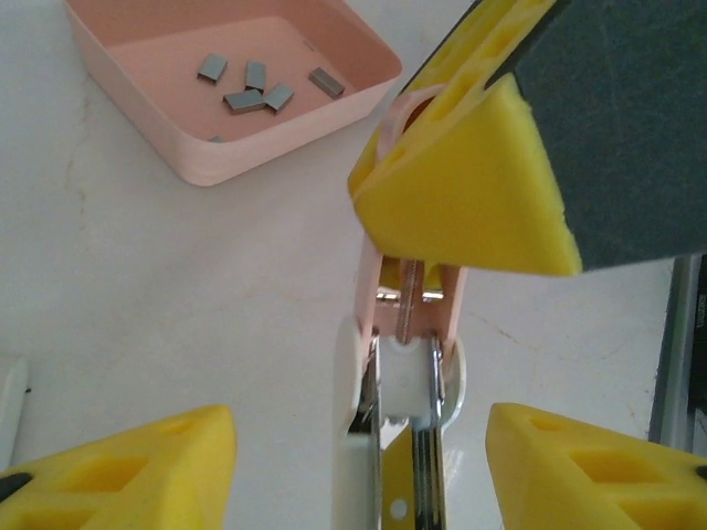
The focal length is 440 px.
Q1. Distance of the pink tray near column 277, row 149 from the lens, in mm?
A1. The depth is 264 mm.

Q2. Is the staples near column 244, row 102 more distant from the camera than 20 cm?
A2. Yes.

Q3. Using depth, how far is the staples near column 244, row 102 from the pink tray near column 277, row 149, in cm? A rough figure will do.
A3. Estimated: 5 cm.

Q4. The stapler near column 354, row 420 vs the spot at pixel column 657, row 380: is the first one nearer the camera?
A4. Yes.

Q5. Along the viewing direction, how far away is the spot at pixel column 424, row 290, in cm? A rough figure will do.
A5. About 10 cm.

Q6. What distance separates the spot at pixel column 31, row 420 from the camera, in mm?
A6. Roughly 167 mm.

